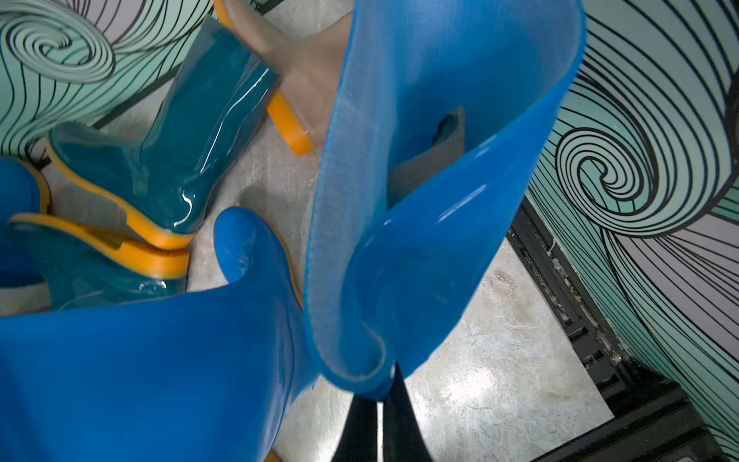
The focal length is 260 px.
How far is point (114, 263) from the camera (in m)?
0.344
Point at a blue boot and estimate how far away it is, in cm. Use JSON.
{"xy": [157, 175], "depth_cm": 34.6}
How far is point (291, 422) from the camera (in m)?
0.356
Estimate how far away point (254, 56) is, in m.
0.322
